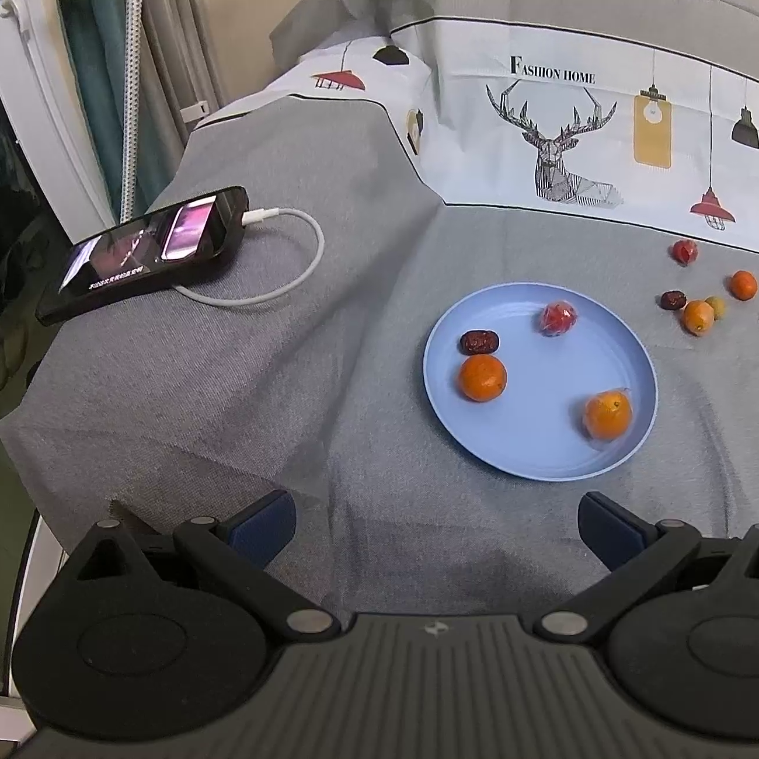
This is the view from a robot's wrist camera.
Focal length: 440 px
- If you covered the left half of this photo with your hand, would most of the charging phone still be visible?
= no
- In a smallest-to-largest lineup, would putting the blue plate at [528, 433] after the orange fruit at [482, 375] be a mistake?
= no
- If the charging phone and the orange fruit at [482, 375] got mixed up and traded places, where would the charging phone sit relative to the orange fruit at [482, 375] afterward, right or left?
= right
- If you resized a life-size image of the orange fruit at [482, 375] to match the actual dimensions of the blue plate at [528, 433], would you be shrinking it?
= no
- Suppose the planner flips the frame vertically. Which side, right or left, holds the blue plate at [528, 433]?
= right
